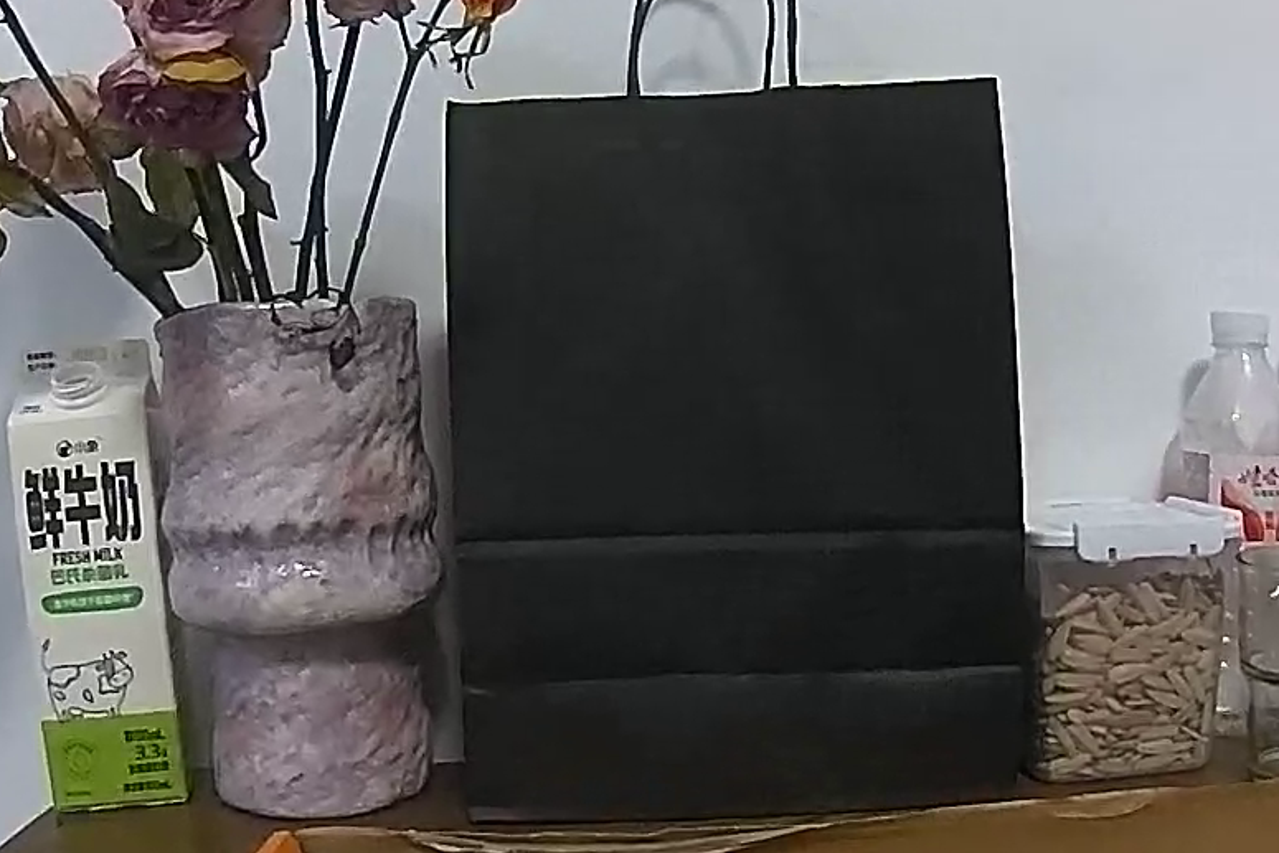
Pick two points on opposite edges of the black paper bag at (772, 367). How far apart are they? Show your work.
Actual size ~ 25.4 cm
Edge pixels: (452, 382), (1014, 356)
Size in pixels = sqrt((1014 - 452)**2 + (382 - 356)**2) = 563 px
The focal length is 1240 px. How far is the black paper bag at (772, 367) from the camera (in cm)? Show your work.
Distance from the camera = focal length * actual size / size in pixels = 1240 * 25.4 / 563 = 55.9 cm
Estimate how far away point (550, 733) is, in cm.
56.5
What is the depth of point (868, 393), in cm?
53.3
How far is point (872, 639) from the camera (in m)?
0.55
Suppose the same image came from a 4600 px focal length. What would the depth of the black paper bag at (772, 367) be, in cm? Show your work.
Distance from the camera = focal length * actual size / size in pixels = 4600 * 25.4 / 563 = 207.5 cm
